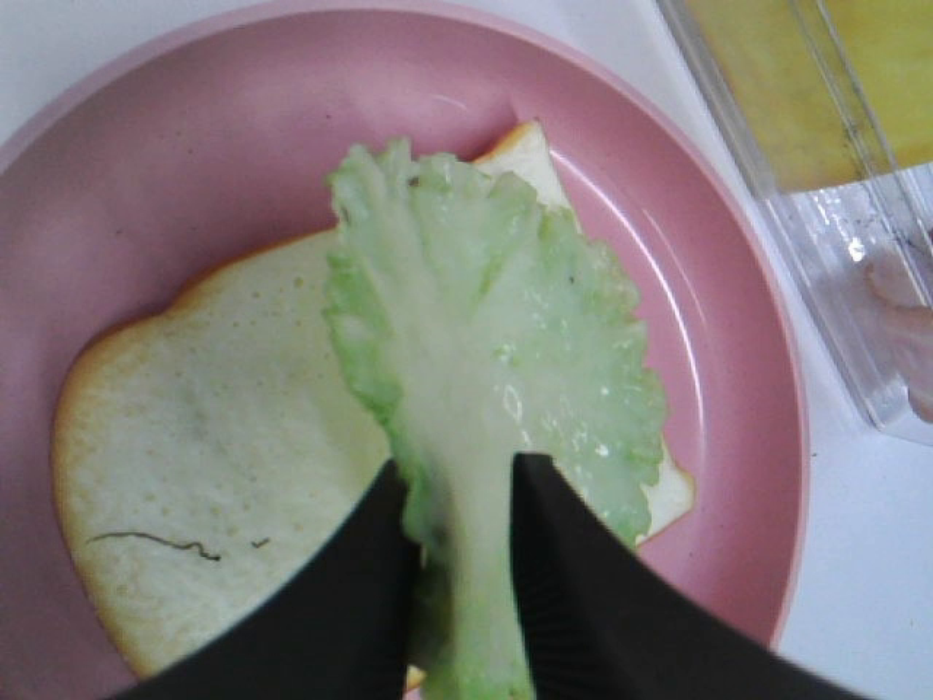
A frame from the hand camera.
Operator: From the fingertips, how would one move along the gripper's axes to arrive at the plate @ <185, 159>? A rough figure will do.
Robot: left by 6 cm; up by 5 cm; forward by 6 cm
